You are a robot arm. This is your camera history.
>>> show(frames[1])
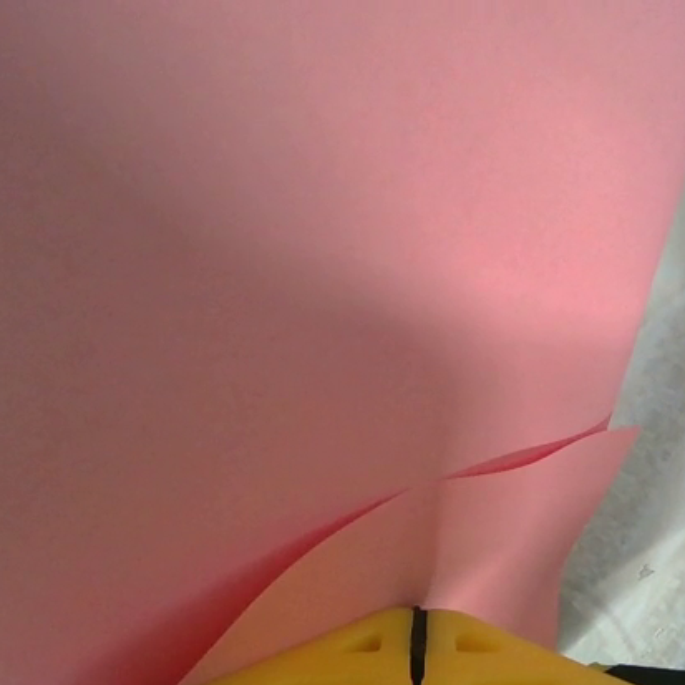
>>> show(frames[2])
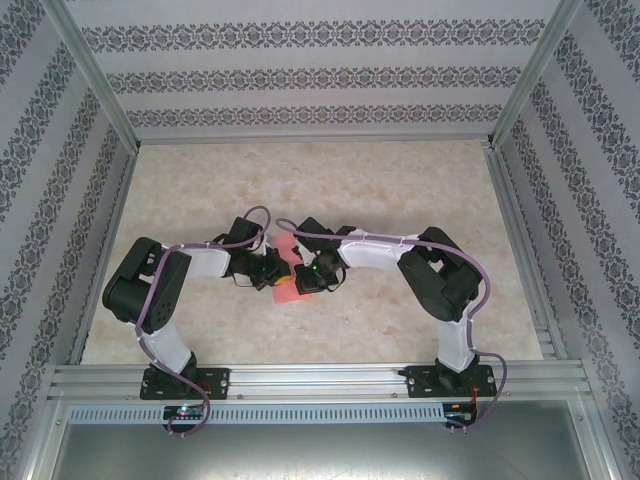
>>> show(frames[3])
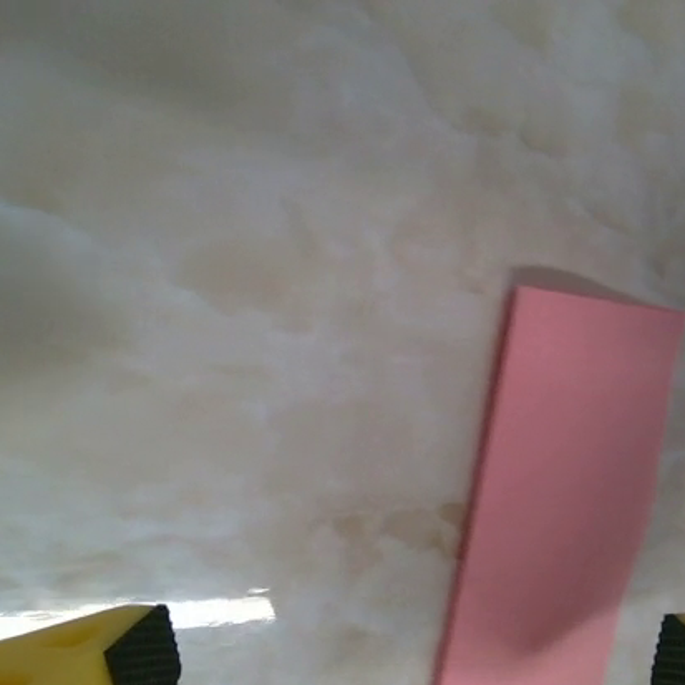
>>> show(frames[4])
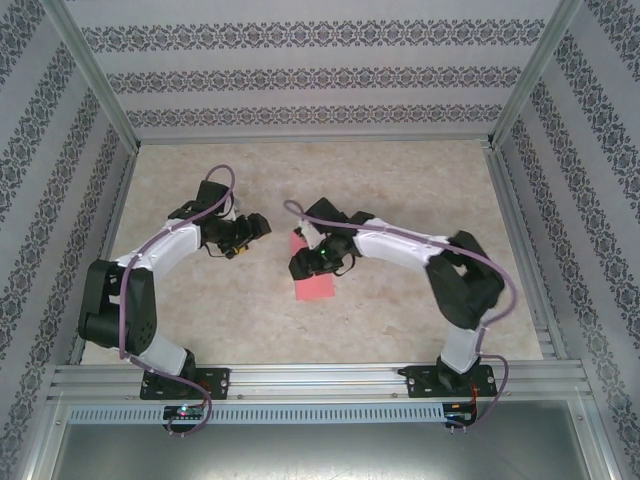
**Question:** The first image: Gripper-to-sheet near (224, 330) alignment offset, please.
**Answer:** 16 millimetres left and 54 millimetres up

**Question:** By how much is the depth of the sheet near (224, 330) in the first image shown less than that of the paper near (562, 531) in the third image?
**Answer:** 187 millimetres

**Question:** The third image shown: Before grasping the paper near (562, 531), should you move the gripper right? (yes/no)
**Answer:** yes

